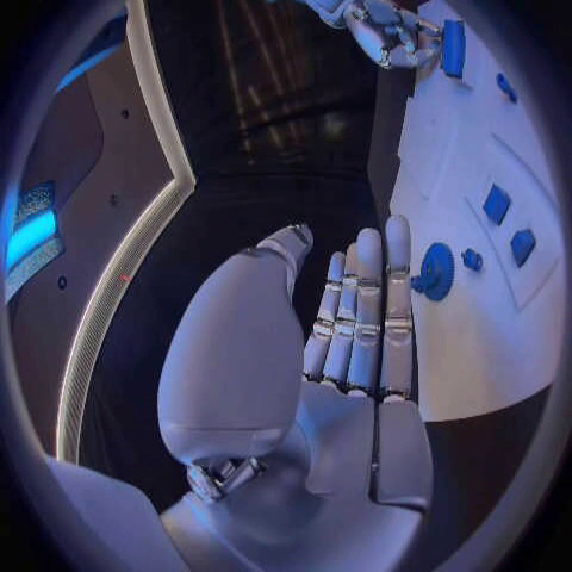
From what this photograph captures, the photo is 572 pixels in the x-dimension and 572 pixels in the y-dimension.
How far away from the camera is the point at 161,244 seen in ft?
3.401

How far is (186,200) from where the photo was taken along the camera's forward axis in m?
1.314

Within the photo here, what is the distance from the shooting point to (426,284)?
0.158 metres

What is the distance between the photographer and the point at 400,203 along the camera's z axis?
0.269 m

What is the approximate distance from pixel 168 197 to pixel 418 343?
1727mm

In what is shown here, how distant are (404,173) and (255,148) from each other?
1339mm

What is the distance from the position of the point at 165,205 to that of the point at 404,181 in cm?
161.6

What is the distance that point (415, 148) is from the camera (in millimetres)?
185

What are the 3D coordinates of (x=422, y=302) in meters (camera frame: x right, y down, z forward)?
(0.196, 0.019, 0.188)

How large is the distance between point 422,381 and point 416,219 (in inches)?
7.78

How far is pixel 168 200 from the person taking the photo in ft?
3.765

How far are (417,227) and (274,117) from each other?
4.344 ft

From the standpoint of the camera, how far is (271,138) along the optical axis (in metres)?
1.141

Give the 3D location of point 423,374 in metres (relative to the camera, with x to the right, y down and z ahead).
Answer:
(0.179, 0.093, 0.157)

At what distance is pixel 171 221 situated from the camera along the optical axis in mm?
1182

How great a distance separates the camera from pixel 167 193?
1.132 metres

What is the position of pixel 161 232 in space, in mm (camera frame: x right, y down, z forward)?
(-1066, -360, 1107)
